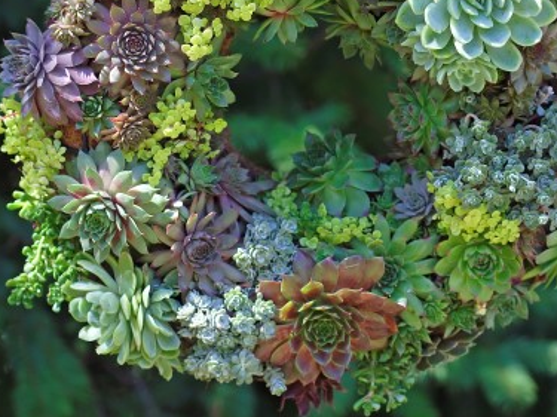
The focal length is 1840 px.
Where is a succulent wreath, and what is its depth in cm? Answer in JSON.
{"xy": [337, 208], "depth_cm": 106.8}
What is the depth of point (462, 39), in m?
1.008
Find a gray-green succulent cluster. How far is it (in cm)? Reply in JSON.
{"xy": [126, 315], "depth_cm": 102.4}
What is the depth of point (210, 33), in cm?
103.1
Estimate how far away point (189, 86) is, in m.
1.045
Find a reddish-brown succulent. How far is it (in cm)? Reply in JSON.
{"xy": [326, 319], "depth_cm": 102.9}
